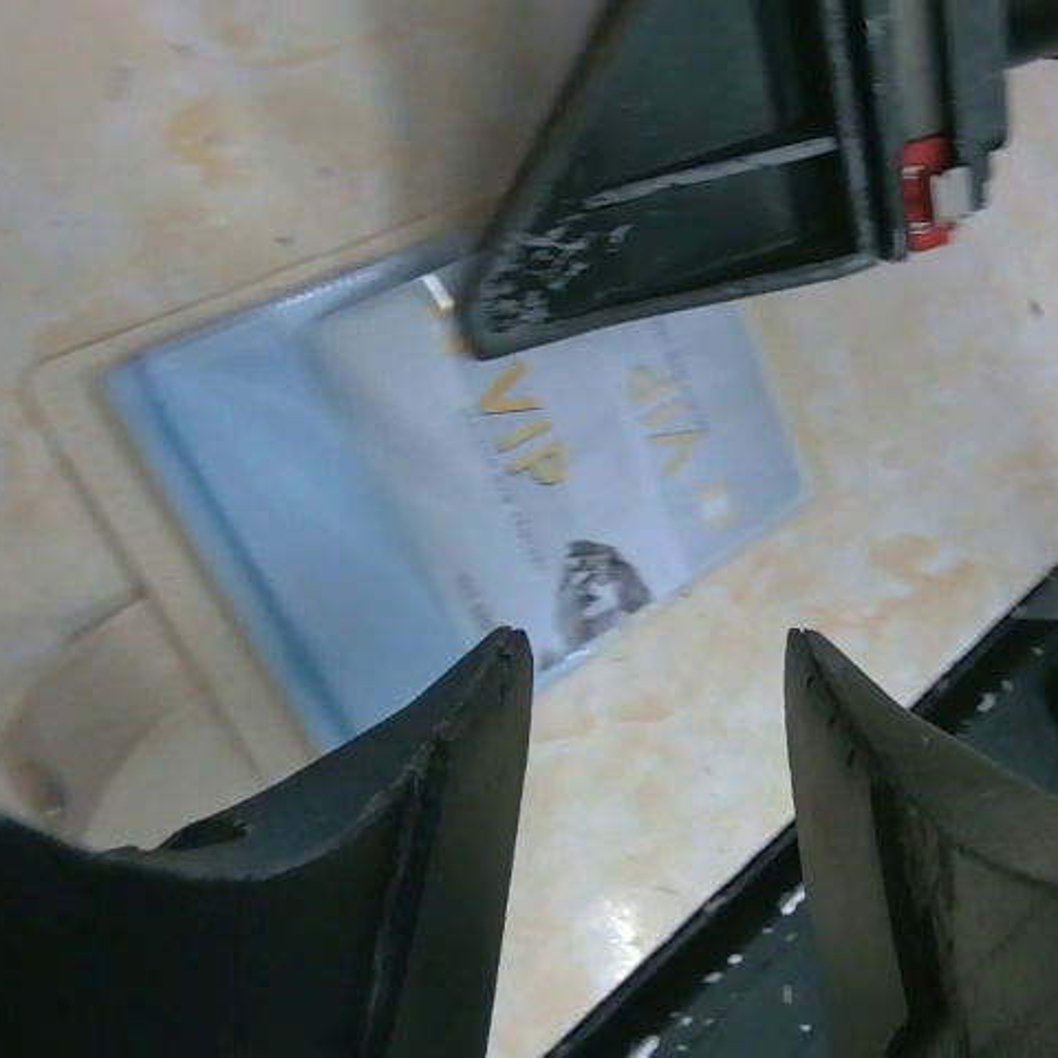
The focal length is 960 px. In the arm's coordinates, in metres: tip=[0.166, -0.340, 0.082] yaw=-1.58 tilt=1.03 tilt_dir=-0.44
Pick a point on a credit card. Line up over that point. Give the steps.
Credit card: at (587, 497)
Where the gripper would land: (467, 624)
Gap right in the picture ~ 0.026 m
Gap up in the picture ~ 0.028 m
Picture right, in the arm's axes = (cos(yaw), sin(yaw)) = (cos(-1.58), sin(-1.58)) = (-0.009, -1.000)
Picture up, in the arm's axes = (-sin(yaw), cos(yaw)) = (1.000, -0.009)
Move = gap right * picture right + gap up * picture up = 0.026 * (-0.009, -1.000) + 0.028 * (1.000, -0.009) = (0.028, -0.026) m
Goal = tip + move = (0.166, -0.340) + (0.028, -0.026) = (0.194, -0.366) m
Length of the move = sqrt(0.028**2 + (-0.026)**2) = 0.038 m
Lined up before moving (within 0.02 m)? 0.038 >= 0.02, so no
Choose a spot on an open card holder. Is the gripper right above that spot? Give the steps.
Open card holder: at (217, 497)
Where the gripper would land: (467, 624)
Gap right in the picture ~ -0.052 m
Gap up in the picture ~ 0.026 m
Picture right, in the arm's axes = (cos(yaw), sin(yaw)) = (cos(-1.58), sin(-1.58)) = (-0.009, -1.000)
Picture up, in the arm's axes = (-sin(yaw), cos(yaw)) = (1.000, -0.009)
Move = gap right * picture right + gap up * picture up = -0.052 * (-0.009, -1.000) + 0.026 * (1.000, -0.009) = (0.026, 0.052) m
Goal = tip + move = (0.166, -0.340) + (0.026, 0.052) = (0.192, -0.288) m
Length of the move = sqrt(0.026**2 + 0.052**2) = 0.058 m
Lined up (within 0.02 m)? 0.058 >= 0.02, so no
